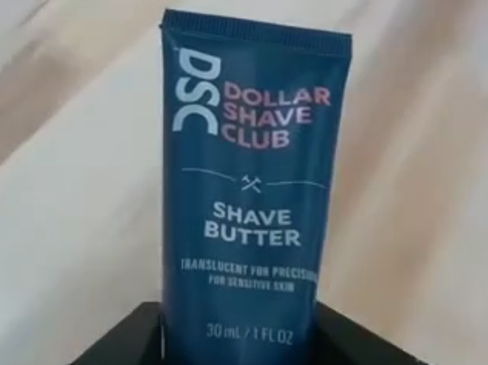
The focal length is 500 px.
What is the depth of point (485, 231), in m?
0.26
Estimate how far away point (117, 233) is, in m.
0.19
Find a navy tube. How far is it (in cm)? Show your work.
Pixel: (254, 74)
Endpoints: (163, 253), (319, 258)
Span in the image = √((319 - 163)² + (258 - 253)²) = 156 px
True span ≈ 2.7 cm
Distance from the camera = focal length · true span / span in the image = 500 · 2.7 / 156 = 8.7 cm
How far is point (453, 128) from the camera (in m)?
0.27
